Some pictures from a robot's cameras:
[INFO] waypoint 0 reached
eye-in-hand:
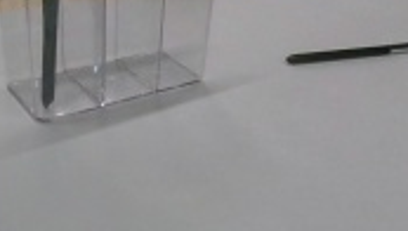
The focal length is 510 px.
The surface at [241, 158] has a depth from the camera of 29.6 cm.
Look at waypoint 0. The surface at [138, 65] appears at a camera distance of 32.5 cm.
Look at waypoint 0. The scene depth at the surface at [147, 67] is 33.0 cm.
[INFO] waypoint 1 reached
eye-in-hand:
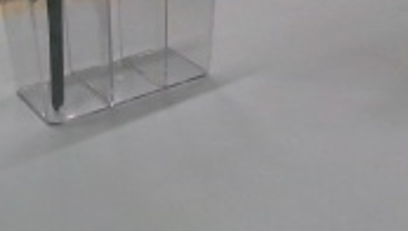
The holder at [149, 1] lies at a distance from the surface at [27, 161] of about 11.8 cm.
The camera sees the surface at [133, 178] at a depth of 26.9 cm.
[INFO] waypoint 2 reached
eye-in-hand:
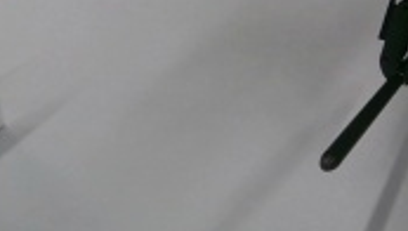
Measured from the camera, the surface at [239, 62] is 37.9 cm away.
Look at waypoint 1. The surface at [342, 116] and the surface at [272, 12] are 18.1 cm apart.
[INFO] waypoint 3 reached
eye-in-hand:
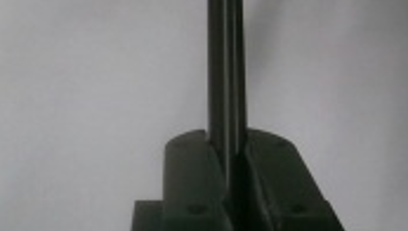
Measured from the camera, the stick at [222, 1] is 12.0 cm away.
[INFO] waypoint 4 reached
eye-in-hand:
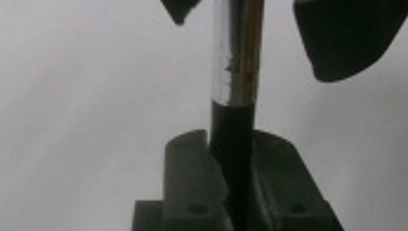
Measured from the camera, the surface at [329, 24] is 8.7 cm away.
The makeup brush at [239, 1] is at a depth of 8.0 cm.
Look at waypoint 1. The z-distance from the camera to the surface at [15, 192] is 25.4 cm.
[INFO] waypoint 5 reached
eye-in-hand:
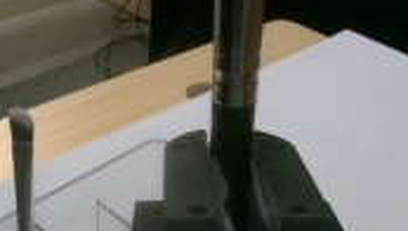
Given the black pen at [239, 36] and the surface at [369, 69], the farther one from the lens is the surface at [369, 69].
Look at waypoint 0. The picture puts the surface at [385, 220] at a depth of 26.3 cm.
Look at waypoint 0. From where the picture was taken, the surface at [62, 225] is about 23.3 cm away.
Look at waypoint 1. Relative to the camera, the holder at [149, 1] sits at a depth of 30.7 cm.
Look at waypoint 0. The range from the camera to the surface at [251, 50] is 43.0 cm.
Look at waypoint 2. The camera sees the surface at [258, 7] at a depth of 44.5 cm.
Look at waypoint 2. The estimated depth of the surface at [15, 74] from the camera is 36.4 cm.
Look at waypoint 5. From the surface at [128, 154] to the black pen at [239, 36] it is 18.4 cm.
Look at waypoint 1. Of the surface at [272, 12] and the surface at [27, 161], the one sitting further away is the surface at [272, 12].
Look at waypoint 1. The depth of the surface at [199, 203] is 25.6 cm.
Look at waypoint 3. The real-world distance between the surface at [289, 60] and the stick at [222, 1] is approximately 16.5 cm.
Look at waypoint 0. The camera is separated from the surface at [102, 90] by 31.6 cm.
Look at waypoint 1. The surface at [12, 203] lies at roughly 24.7 cm from the camera.
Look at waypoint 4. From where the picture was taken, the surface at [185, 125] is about 28.6 cm away.
